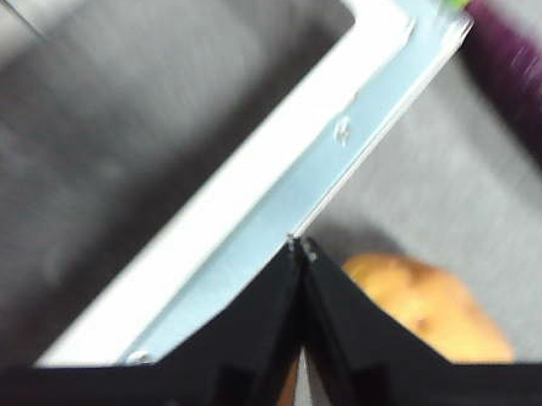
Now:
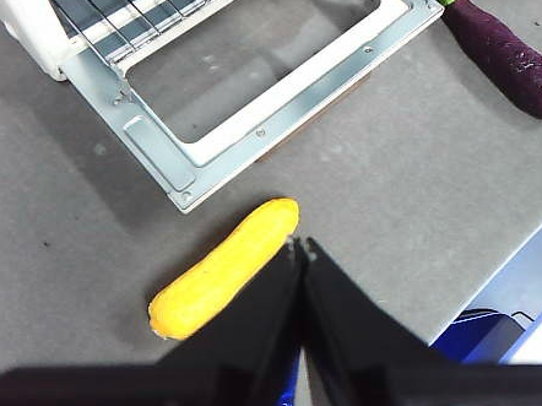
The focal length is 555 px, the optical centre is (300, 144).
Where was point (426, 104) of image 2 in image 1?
[421, 194]
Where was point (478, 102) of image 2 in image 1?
[497, 182]
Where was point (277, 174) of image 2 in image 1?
hidden
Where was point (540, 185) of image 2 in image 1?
out of view
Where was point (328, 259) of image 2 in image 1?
on the gripper
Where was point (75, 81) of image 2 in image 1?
out of view
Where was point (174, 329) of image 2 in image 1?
out of view
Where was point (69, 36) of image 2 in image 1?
out of view
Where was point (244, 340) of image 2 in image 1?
on the gripper
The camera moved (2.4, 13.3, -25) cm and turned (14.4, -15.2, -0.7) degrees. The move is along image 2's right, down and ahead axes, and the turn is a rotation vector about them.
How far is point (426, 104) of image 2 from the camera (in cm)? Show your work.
Same point in image 1: (421, 194)
Lens distortion: small
With the camera's turn undone = (421, 194) rotated by (-14.4, 15.2, 0.7) degrees = (601, 358)
Parallax in y = 358 - 104 = 254 px
Pixels from centre = 358 - 144 = 214 px
Depth = (focal length * move down - pixels from centre * move ahead) / parallax = (555 * 13.3 - 214 * (-25)) / 254 = (7381.5 - (-5350)) / 254 = 12731.5 / 254 = 50.1 cm
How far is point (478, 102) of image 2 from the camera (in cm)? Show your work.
Same point in image 1: (497, 182)
Lens distortion: small
With the camera's turn undone = (497, 182) rotated by (-14.4, 15.2, 0.7) degrees = (702, 350)
Parallax in y = 350 - 102 = 248 px
Pixels from centre = 350 - 144 = 206 px
Depth = (focal length * move down - pixels from centre * move ahead) / parallax = (555 * 13.3 - 206 * (-25)) / 248 = (7381.5 - (-5150)) / 248 = 12531.5 / 248 = 50.5 cm
